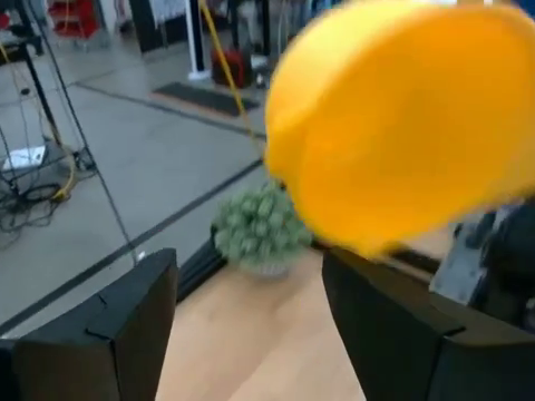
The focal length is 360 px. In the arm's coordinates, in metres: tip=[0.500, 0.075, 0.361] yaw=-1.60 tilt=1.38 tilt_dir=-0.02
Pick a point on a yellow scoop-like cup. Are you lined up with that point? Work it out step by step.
Yellow scoop-like cup: pixel (420, 105)
Where the gripper would land if lowered straight down: below the picture
Offset right in the picture ≈ 0.050 m
Offset up in the picture ≈ 0.018 m
Picture right, in the arm's axes = (cos(yaw), sin(yaw)) = (cos(-1.60), sin(-1.60)) = (-0.029, -1.000)
Picture up, in the arm's axes = (-sin(yaw), cos(yaw)) = (1.000, -0.029)
Move = offset right × picture right + offset up × picture up = 0.050 × (-0.029, -1.000) + 0.018 × (1.000, -0.029) = (0.017, -0.051) m
New position = tip + move = (0.500, 0.075) + (0.017, -0.051) = (0.517, 0.024) m
Distance to move = √(0.017² + (-0.051)²) = 0.054 m
Lined up (within 0.02 m)? 0.054 ≥ 0.02, so no
